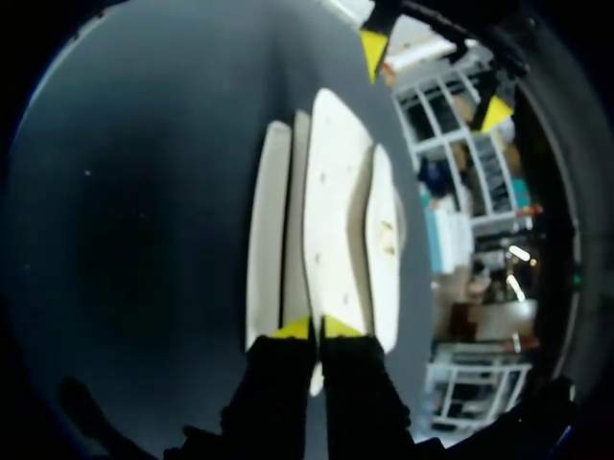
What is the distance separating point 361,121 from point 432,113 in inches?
120.16

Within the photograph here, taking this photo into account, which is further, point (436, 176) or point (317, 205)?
point (436, 176)

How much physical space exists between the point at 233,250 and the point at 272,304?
4.5 cm

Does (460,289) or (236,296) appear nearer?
(236,296)

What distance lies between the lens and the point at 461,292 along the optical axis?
117.06 inches

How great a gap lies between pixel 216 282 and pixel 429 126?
3.833m

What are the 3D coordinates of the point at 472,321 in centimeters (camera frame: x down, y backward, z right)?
(156.0, -279.2, 292.7)

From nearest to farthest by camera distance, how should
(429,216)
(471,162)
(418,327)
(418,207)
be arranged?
(418,327) → (418,207) → (429,216) → (471,162)

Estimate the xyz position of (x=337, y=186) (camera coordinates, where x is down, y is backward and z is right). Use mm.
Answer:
(-34, -131, 13)

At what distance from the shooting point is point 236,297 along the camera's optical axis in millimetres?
127

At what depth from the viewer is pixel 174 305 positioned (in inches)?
3.79

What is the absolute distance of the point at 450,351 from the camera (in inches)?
89.65

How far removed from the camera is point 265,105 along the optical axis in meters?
0.162

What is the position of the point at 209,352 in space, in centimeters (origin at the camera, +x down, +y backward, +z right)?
(7.4, -10.5, -7.0)

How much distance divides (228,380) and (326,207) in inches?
5.39

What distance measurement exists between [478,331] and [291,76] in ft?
14.365

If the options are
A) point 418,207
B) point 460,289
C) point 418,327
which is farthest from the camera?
point 460,289

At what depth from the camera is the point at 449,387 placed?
2.053 meters

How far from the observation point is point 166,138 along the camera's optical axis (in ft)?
0.328

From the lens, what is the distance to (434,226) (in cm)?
148.4

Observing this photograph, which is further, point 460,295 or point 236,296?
point 460,295

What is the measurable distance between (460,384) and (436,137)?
372.9cm

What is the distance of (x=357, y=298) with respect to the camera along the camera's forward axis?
0.131 meters
